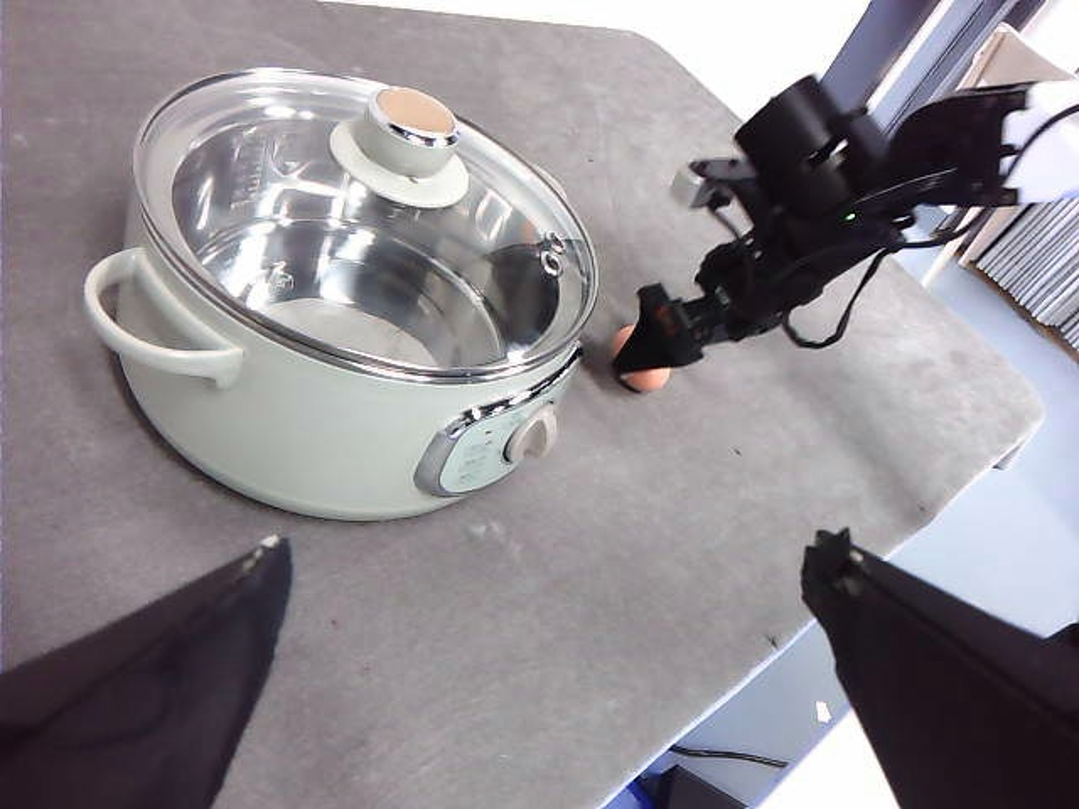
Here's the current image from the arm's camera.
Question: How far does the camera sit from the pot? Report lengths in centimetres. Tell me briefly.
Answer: Close to 52.1 cm.

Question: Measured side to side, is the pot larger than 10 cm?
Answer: Yep.

